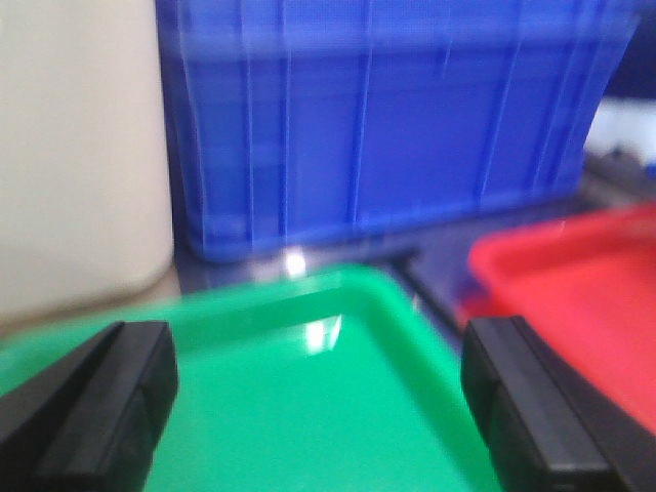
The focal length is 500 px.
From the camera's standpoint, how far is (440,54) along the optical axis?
40.1cm

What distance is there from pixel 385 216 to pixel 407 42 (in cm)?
15.2

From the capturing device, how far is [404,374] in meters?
0.308

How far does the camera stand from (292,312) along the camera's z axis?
13.39 inches

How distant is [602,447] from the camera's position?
0.241 ft

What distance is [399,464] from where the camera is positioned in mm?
263

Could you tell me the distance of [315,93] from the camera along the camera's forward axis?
37.7 centimetres

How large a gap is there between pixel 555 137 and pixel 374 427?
35.1 cm

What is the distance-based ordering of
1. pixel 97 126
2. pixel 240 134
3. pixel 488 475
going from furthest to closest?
pixel 240 134 > pixel 97 126 > pixel 488 475

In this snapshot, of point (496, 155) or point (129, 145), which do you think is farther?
point (496, 155)

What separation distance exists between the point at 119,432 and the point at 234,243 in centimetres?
33.1

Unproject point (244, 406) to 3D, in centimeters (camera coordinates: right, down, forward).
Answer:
(-4.1, 10.5, 29.2)

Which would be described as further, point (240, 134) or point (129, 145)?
point (240, 134)

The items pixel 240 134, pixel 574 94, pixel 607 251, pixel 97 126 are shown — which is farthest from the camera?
pixel 574 94

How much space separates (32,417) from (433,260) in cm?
38.3

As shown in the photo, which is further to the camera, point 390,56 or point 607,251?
point 607,251

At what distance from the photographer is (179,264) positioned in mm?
410

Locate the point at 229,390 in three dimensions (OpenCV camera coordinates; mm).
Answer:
(-52, 99, 302)

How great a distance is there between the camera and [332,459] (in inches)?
10.46

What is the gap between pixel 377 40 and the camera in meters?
0.376

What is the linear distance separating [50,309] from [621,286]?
0.424 metres

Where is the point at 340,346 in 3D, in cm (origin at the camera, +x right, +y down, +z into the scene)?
(1.6, 8.1, 33.3)
